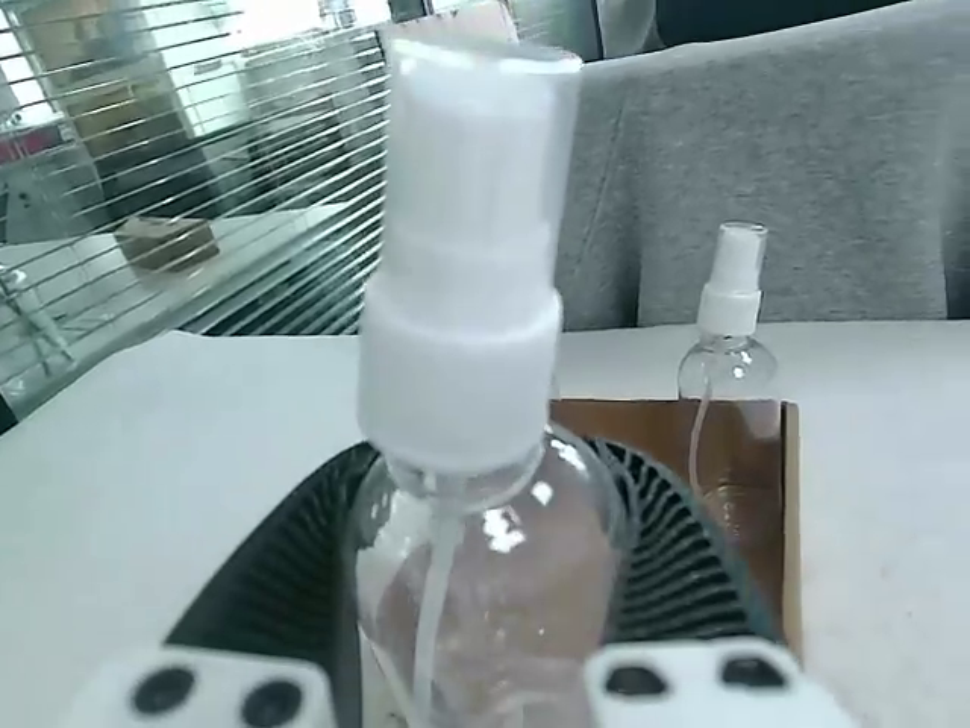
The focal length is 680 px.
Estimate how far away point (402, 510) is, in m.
0.102
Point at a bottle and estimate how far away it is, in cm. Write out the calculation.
Pixel: (725, 378)
Endpoints: (680, 396), (775, 388)
Apparent span = √((775 − 680)² + (396 − 388)²) = 95 px
Real span ≈ 4.2 cm
Distance from the camera = focal length × real span / apparent span = 680 × 4.2 / 95 = 30.1 cm
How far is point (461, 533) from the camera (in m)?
0.100
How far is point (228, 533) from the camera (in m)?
0.504
